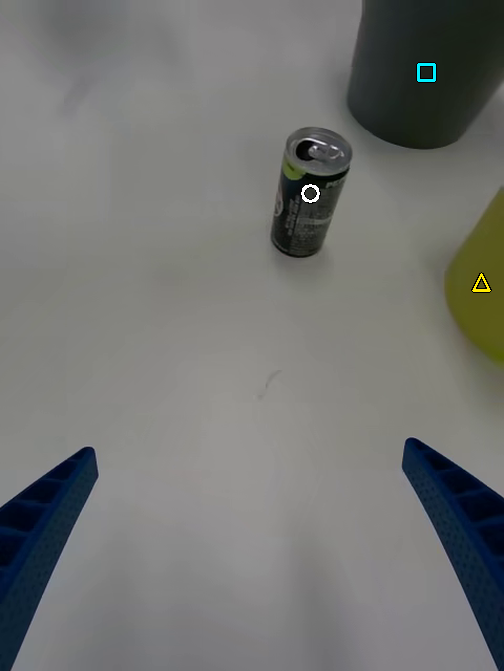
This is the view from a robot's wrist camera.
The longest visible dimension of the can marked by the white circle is 111 mm.
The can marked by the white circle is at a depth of 317 mm.
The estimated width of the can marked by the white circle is 49 mm.
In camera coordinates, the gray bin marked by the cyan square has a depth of 402 mm.
